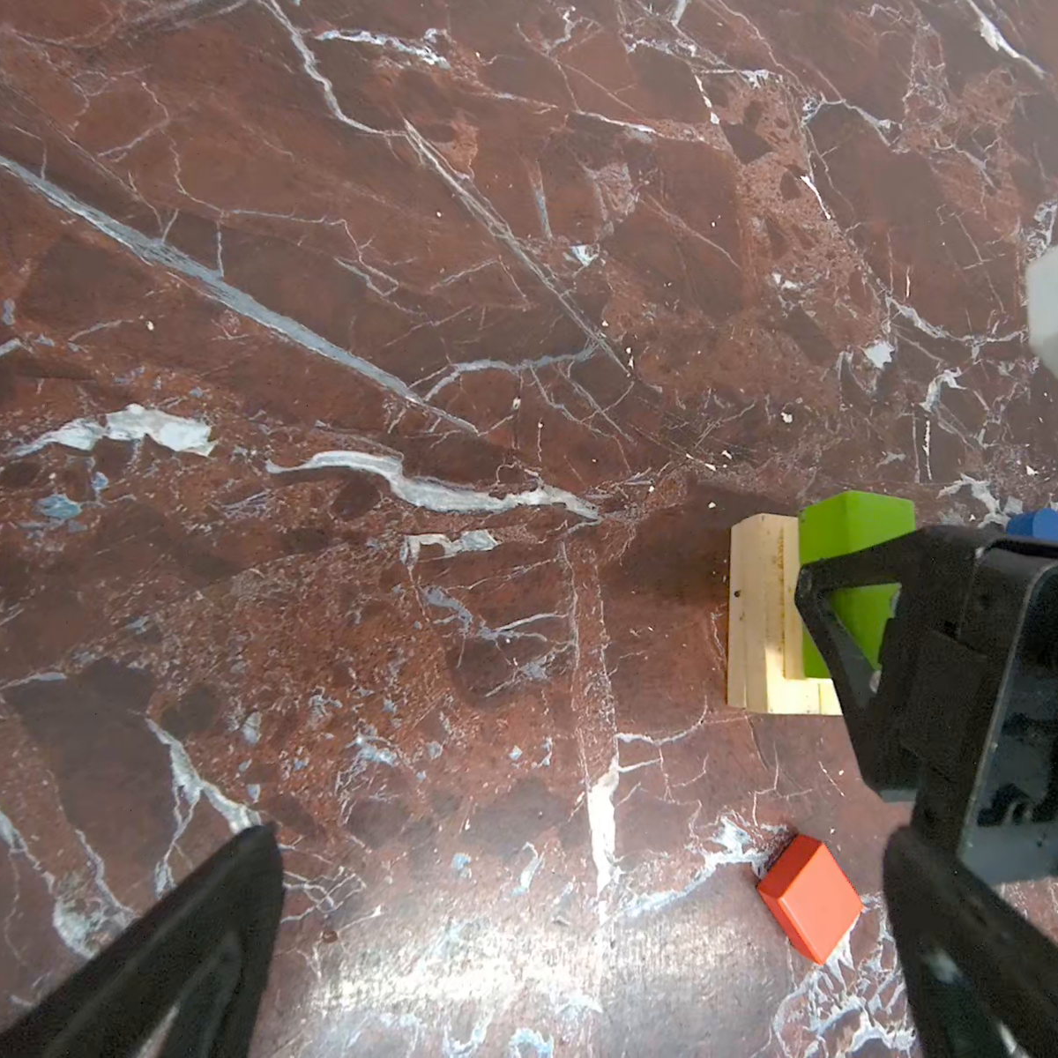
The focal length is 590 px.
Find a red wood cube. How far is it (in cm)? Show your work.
Location: (806, 890)
Edges: (780, 920), (846, 875)
Span in pixels = √((846 − 780)² + (920 − 875)²) = 80 px
Real span ≈ 3.3 cm
Depth = focal length × real span / span in pixels = 590 × 3.3 / 80 = 24.3 cm
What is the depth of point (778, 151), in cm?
33.4
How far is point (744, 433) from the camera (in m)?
0.288
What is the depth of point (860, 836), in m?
0.267
